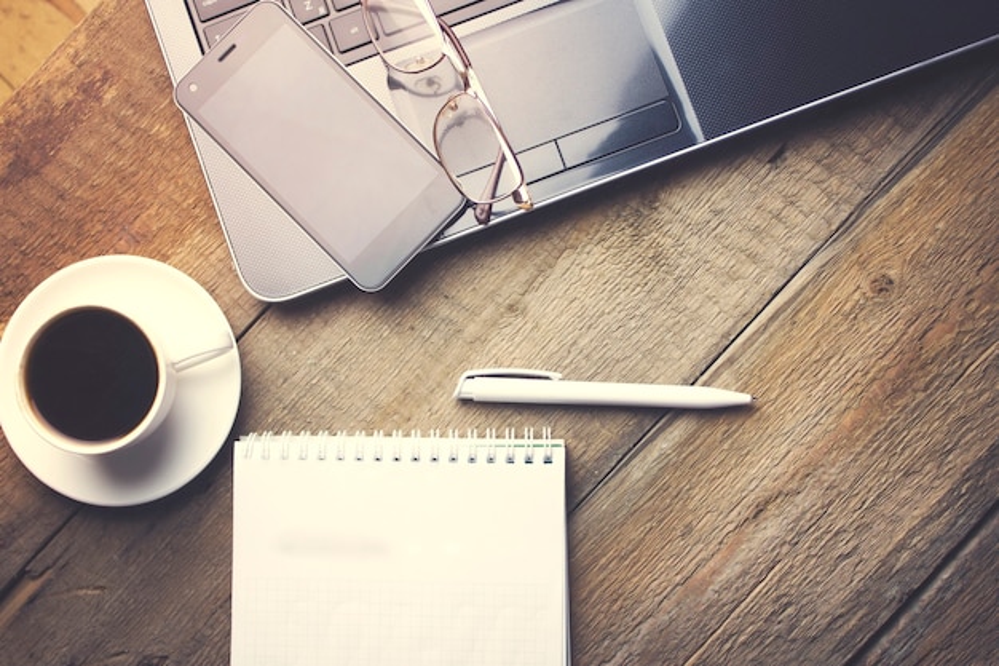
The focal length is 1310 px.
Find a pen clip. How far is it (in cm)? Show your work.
Pixel: (503, 374)
Edge pixels: (458, 380), (560, 374)
Size in the image = √((560 − 458)² + (380 − 374)²) = 102 px
True size ≈ 4.8 cm
Depth = focal length × true size / size in the image = 1310 × 4.8 / 102 = 61.6 cm
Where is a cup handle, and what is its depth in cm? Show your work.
Pixel: (201, 356)
Edge pixels: (174, 368), (232, 344)
Size in the image = √((232 − 174)² + (368 − 344)²) = 63 px
True size ≈ 2.8 cm
Depth = focal length × true size / size in the image = 1310 × 2.8 / 63 = 58.2 cm
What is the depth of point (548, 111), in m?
0.61
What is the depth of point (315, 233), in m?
0.59
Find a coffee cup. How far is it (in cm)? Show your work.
Pixel: (99, 379)
Edge pixels: (18, 393), (232, 347)
Size in the image = √((232 − 18)² + (393 − 347)²) = 219 px
True size ≈ 9.6 cm
Depth = focal length × true size / size in the image = 1310 × 9.6 / 219 = 57.4 cm
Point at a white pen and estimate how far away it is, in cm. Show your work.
Pixel: (586, 390)
Edge pixels: (458, 384), (752, 400)
Size in the image = √((752 − 458)² + (400 − 384)²) = 294 px
True size ≈ 13.7 cm
Depth = focal length × true size / size in the image = 1310 × 13.7 / 294 = 61.0 cm
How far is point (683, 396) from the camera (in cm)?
61.1
